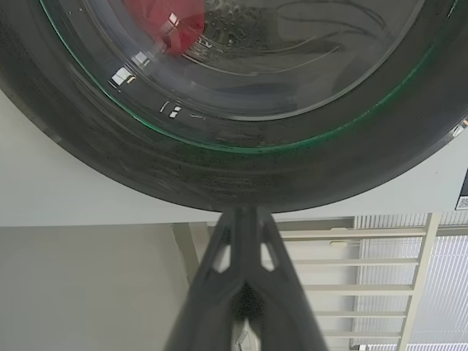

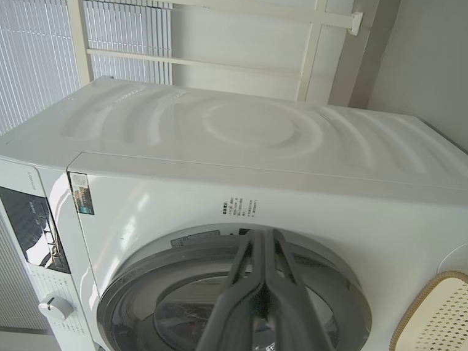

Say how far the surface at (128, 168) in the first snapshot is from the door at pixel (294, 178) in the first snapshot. around 16.5 centimetres
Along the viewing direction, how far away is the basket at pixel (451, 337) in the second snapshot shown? around 51.2 centimetres
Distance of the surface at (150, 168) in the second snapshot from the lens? around 41.5 centimetres
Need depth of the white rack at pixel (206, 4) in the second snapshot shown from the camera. around 117.3 centimetres
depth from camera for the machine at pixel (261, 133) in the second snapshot around 56.0 centimetres
